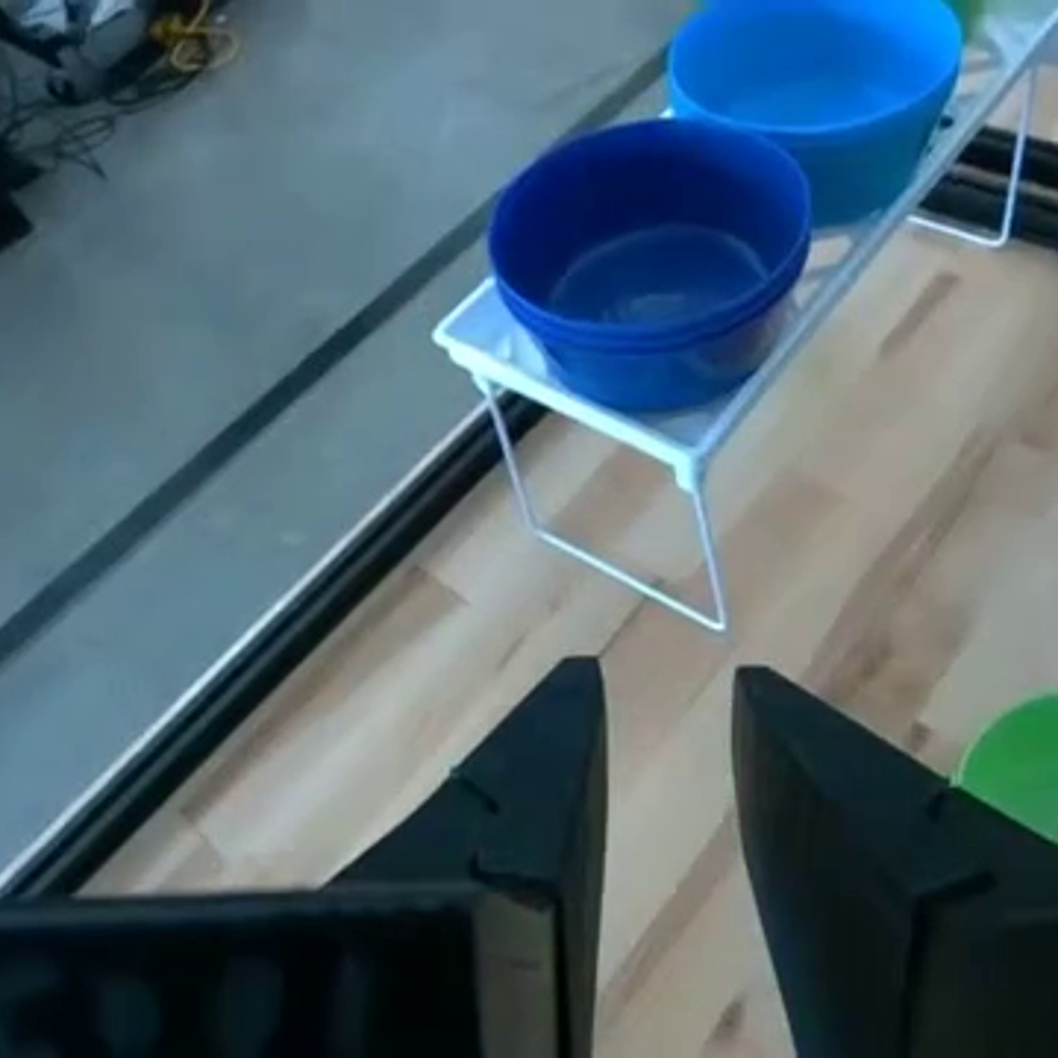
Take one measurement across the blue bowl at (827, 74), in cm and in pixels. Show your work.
Physical span ≈ 10.5 cm
Opposite edges: (677, 113), (941, 113)
Span in the image = 941 − 677 = 264 px
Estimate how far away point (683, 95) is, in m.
0.397
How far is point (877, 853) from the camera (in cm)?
6.6
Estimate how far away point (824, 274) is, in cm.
39.8
